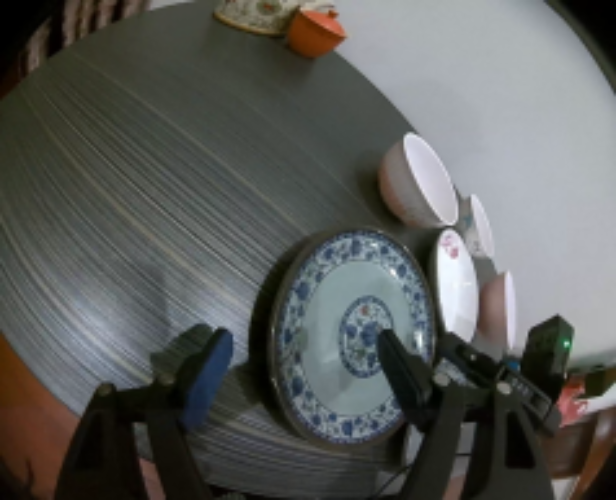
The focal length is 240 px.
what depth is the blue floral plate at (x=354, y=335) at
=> around 206 millimeters
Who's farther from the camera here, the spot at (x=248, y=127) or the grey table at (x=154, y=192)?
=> the spot at (x=248, y=127)
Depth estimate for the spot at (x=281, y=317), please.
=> around 163 millimeters
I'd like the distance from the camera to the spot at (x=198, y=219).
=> around 157 millimeters
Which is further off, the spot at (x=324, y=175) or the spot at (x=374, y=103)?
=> the spot at (x=374, y=103)
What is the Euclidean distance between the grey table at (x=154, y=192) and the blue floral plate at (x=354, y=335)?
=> around 202 millimeters
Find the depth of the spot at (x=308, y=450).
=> around 162 millimeters
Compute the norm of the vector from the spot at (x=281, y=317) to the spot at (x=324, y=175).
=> around 150 millimeters
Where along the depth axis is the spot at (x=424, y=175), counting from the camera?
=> around 286 millimeters
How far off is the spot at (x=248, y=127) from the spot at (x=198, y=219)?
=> around 106 millimeters
